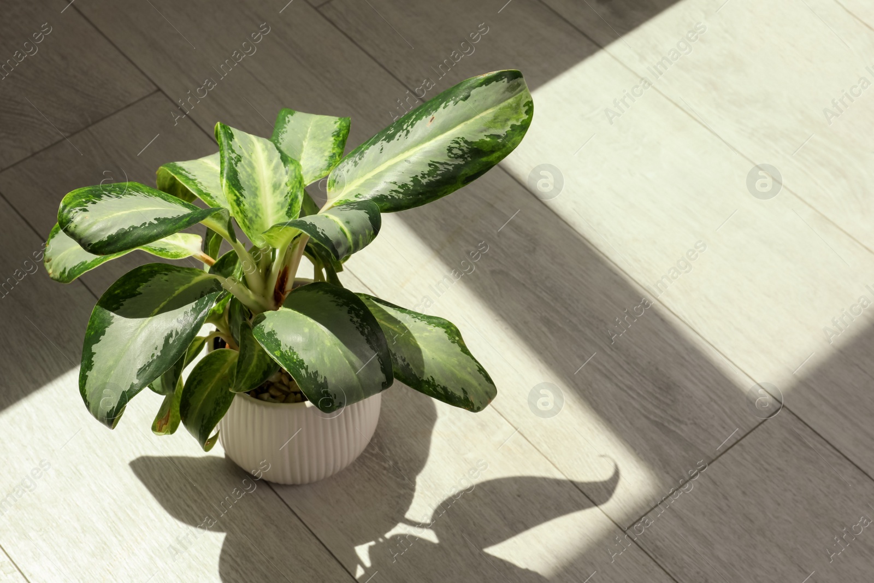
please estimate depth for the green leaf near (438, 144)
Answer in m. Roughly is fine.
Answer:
1.01
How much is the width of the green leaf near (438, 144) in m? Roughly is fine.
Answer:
0.07
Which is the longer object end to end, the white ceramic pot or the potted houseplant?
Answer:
potted houseplant
